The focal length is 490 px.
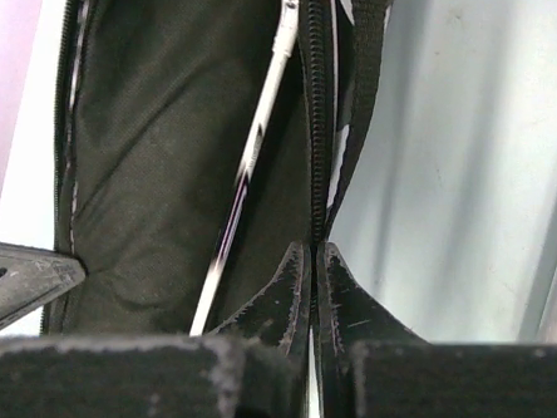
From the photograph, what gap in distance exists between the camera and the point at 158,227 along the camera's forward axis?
0.188 m

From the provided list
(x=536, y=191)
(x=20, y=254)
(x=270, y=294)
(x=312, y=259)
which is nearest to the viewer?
(x=270, y=294)

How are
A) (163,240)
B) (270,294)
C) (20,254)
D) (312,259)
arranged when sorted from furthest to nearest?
(20,254) > (163,240) > (312,259) > (270,294)

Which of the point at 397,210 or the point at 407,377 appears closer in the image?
the point at 407,377

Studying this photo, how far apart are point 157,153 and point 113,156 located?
0.056 ft

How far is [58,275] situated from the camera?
25.8 centimetres

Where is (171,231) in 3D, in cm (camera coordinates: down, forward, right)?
(0.8, 18.7, -4.0)

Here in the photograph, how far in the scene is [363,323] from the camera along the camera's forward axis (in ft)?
0.280

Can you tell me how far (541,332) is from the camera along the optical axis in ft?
0.912

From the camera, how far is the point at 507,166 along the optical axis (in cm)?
30.3

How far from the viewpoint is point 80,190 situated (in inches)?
7.58

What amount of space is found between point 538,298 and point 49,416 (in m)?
0.303

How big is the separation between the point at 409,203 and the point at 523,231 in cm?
7.7

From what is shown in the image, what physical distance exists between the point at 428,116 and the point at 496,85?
4.9 cm

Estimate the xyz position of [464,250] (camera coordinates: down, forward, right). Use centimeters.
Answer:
(2.6, 31.0, 12.0)

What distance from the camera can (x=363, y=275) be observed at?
0.346 metres

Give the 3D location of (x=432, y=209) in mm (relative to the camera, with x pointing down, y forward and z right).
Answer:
(-1, 327, 103)

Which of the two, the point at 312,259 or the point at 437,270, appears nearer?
the point at 312,259

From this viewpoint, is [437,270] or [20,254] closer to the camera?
[20,254]

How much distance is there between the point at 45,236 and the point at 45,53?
23.6 centimetres

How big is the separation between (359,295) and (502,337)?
0.233 metres

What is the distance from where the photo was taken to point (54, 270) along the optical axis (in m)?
0.258

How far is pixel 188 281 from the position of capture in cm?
18.9
